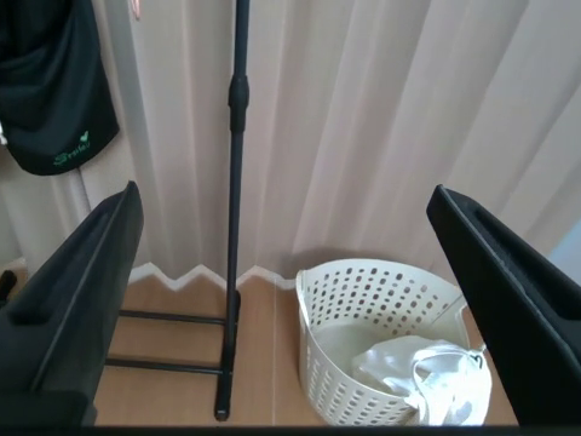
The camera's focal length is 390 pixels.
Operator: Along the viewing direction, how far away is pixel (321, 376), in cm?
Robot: 94.3 cm
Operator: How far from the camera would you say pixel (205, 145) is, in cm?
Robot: 105.5 cm
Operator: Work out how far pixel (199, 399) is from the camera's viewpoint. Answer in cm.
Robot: 108.3 cm
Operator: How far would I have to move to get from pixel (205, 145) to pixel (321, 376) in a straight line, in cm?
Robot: 65.6 cm
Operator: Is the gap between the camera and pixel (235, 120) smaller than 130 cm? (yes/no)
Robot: Yes
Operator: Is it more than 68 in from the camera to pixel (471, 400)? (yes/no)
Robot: No
